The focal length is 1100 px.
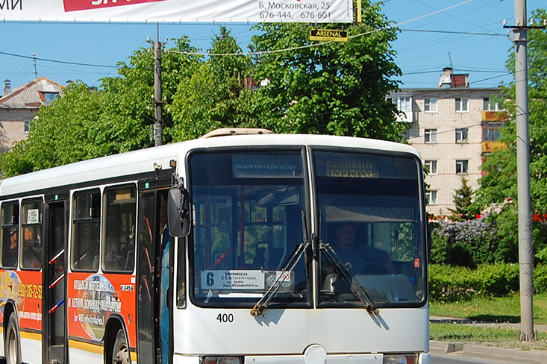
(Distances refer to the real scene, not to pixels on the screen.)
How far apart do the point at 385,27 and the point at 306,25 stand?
2.19 m

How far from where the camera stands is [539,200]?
167 feet

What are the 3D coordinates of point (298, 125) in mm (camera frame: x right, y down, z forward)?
(729, -1629, 31903)

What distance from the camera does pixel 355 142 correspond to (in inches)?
433

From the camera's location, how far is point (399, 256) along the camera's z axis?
10.7m

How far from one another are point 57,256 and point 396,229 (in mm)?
5049

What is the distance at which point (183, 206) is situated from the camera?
390 inches

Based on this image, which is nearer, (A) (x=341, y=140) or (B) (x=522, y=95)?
(A) (x=341, y=140)

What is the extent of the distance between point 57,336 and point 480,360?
34.1ft

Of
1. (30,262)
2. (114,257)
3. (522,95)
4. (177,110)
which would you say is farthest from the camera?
(177,110)

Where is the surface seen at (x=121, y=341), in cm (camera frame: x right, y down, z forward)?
(-164, 172, 1169)

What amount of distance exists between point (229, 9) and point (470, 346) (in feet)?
28.4

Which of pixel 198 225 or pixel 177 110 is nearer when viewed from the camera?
pixel 198 225

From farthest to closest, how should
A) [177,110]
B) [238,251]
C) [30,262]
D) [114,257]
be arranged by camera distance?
[177,110]
[30,262]
[114,257]
[238,251]

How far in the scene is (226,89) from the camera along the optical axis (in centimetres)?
5446

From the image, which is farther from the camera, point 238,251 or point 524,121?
point 524,121

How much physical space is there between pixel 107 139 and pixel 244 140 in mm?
53842

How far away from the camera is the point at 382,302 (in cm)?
1053

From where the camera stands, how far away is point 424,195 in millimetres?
11101

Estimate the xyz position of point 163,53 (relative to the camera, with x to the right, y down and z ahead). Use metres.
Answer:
(-6.21, -7.29, 62.07)

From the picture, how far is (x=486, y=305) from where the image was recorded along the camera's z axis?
3855 centimetres

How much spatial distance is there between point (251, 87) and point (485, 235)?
1525 cm

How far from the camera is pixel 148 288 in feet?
35.7
